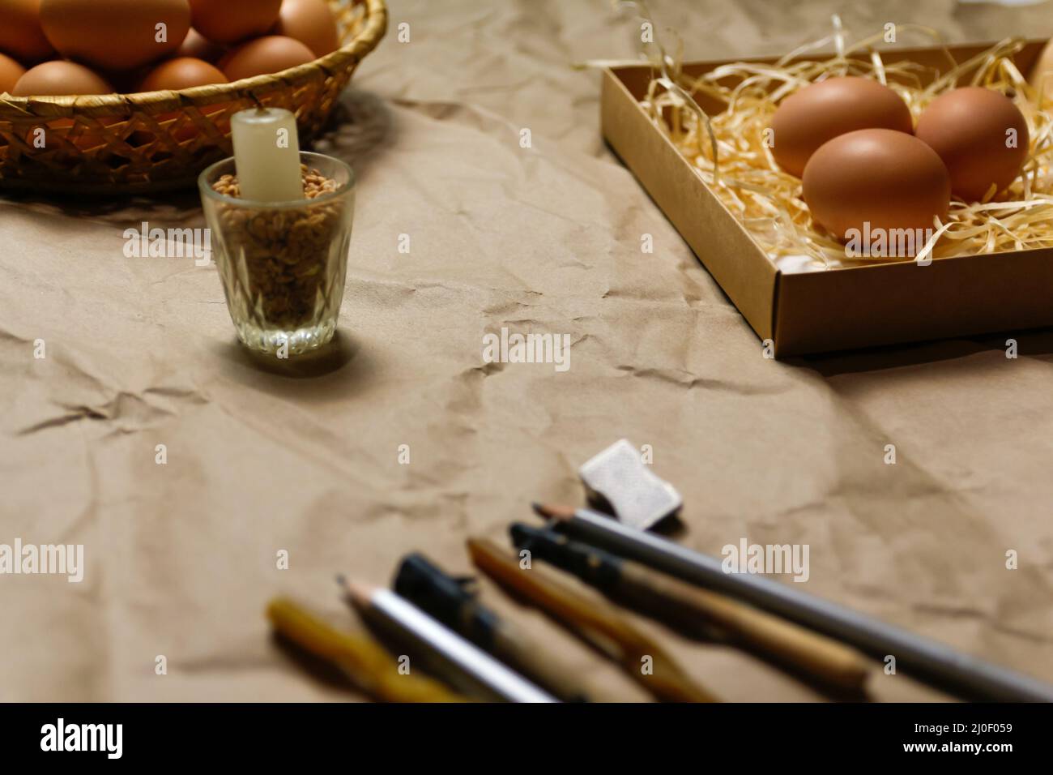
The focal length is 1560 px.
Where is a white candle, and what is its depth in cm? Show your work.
Position in the image: (266, 154)
Edges: (257, 108), (277, 200)
Span in the image = sqrt((277 - 257)^2 + (200 - 108)^2) = 94 px
Actual span: about 3.1 cm
Distance from the camera = focal length * actual span / span in the image = 1560 * 3.1 / 94 = 51.4 cm
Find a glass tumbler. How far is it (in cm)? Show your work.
Position in the image: (283, 258)
Edges: (284, 353), (301, 154)
Span in the image = sqrt((301 - 284)^2 + (353 - 154)^2) = 200 px
Actual span: about 6.8 cm
Distance from the camera = focal length * actual span / span in the image = 1560 * 6.8 / 200 = 53.0 cm
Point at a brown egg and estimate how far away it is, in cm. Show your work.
Position in the image: (875, 183)
Edges: (803, 183), (948, 183)
Span in the image = 948 - 803 = 145 px
Actual span: about 5.5 cm
Distance from the camera = focal length * actual span / span in the image = 1560 * 5.5 / 145 = 59.2 cm
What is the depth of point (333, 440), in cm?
52.0
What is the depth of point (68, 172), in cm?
65.3
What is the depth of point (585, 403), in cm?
54.8
